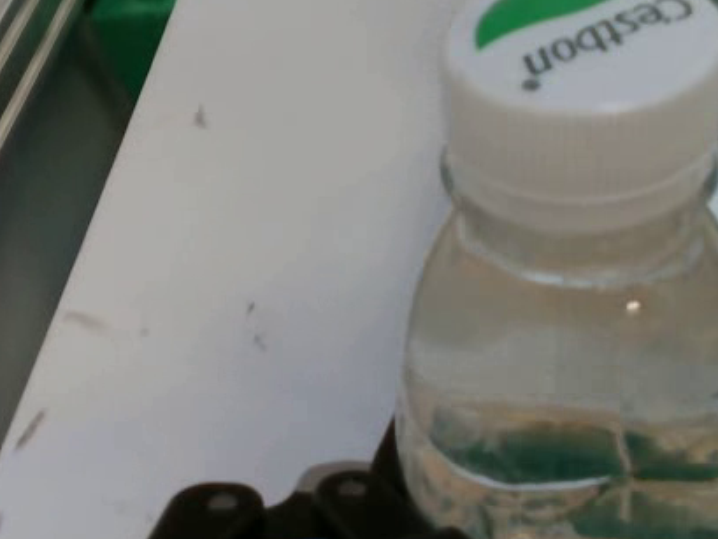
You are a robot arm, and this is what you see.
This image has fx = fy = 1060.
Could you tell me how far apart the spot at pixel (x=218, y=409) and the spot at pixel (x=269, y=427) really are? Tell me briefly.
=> approx 24 millimetres
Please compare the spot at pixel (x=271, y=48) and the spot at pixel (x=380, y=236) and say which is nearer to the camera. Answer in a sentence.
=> The spot at pixel (x=380, y=236) sits closer.
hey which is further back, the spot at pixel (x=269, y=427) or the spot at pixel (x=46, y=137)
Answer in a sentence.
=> That's the spot at pixel (x=46, y=137).
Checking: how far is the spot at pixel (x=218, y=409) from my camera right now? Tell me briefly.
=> Roughly 411 millimetres.
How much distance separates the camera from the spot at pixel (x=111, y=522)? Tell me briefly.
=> Somewhere near 390 millimetres.
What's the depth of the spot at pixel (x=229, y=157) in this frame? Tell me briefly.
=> Approximately 505 millimetres.
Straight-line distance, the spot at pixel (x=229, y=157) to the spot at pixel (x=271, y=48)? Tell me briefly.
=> Approximately 80 millimetres.
